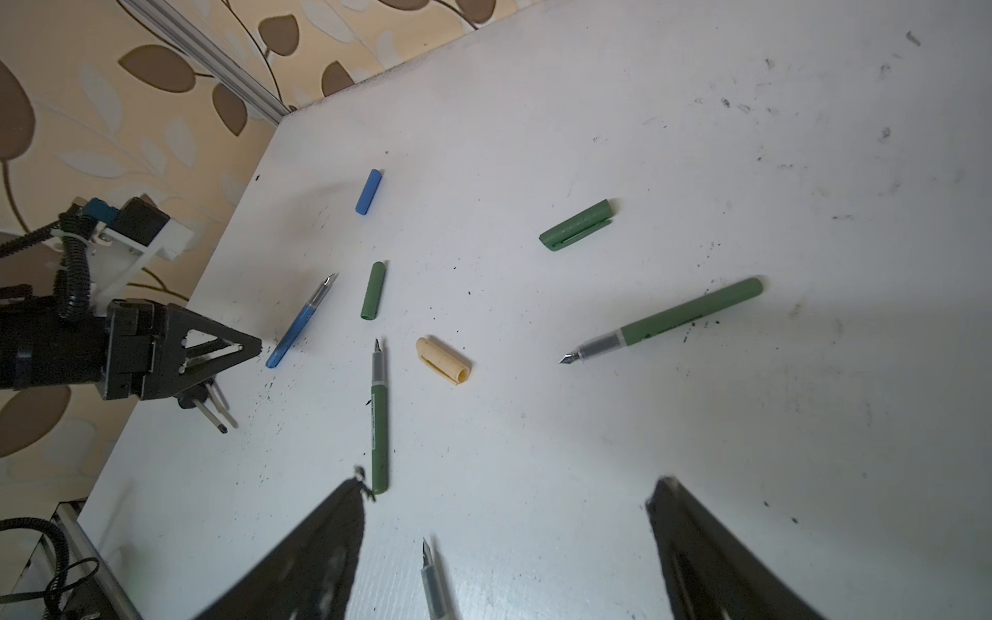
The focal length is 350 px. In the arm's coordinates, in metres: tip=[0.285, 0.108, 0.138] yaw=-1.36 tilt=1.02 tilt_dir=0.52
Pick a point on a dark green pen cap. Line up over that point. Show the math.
Dark green pen cap: pixel (590, 220)
Spot straight below the gripper: (605, 495)
Offset right in the image ~ 0.015 m, ignoring height (the point only appears left of the landing spot because of the viewpoint)
Offset up in the image ~ 0.172 m
Image right, in the arm's axes = (cos(yaw), sin(yaw)) = (cos(-1.36), sin(-1.36)) = (0.209, -0.978)
Image up, in the arm's axes = (-sin(yaw), cos(yaw)) = (0.978, 0.209)
Move = offset right * image right + offset up * image up = 0.015 * (0.209, -0.978) + 0.172 * (0.978, 0.209) = (0.171, 0.021) m
New position = tip + move = (0.285, 0.108) + (0.171, 0.021) = (0.456, 0.129) m
Distance to move = sqrt(0.171**2 + 0.021**2) = 0.172 m
Already lined up (within 0.02 m)? 0.172 >= 0.02, so no
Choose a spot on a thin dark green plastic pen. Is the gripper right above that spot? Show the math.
Thin dark green plastic pen: pixel (380, 418)
Spot straight below the gripper: (605, 495)
Offset right in the image ~ -0.178 m
Offset up in the image ~ 0.053 m
Image right, in the arm's axes = (cos(yaw), sin(yaw)) = (cos(-1.36), sin(-1.36)) = (0.209, -0.978)
Image up, in the arm's axes = (-sin(yaw), cos(yaw)) = (0.978, 0.209)
Move = offset right * image right + offset up * image up = -0.178 * (0.209, -0.978) + 0.053 * (0.978, 0.209) = (0.015, 0.185) m
New position = tip + move = (0.285, 0.108) + (0.015, 0.185) = (0.300, 0.293) m
Distance to move = sqrt(0.015**2 + 0.185**2) = 0.186 m
Lined up (within 0.02 m)? 0.186 >= 0.02, so no
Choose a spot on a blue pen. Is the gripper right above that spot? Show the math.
Blue pen: pixel (305, 315)
Spot straight below the gripper: (605, 495)
Offset right in the image ~ -0.317 m
Offset up in the image ~ 0.172 m
Image right, in the arm's axes = (cos(yaw), sin(yaw)) = (cos(-1.36), sin(-1.36)) = (0.209, -0.978)
Image up, in the arm's axes = (-sin(yaw), cos(yaw)) = (0.978, 0.209)
Move = offset right * image right + offset up * image up = -0.317 * (0.209, -0.978) + 0.172 * (0.978, 0.209) = (0.102, 0.346) m
New position = tip + move = (0.285, 0.108) + (0.102, 0.346) = (0.387, 0.454) m
Distance to move = sqrt(0.102**2 + 0.346**2) = 0.361 m
Lined up (within 0.02 m)? 0.361 >= 0.02, so no
